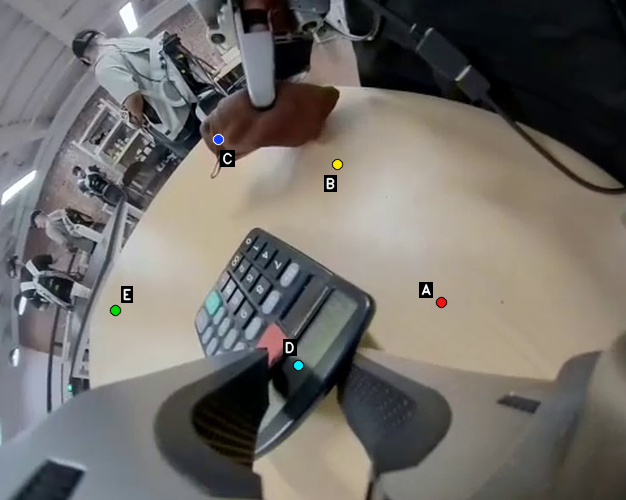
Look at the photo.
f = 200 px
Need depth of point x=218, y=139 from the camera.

About 0.180 meters.

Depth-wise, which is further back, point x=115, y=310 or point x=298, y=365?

Point x=115, y=310.

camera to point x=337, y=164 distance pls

About 0.181 meters.

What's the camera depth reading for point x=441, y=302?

About 0.102 meters.

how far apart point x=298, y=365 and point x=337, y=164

About 0.170 meters.

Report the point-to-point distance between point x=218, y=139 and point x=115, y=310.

About 0.471 meters.

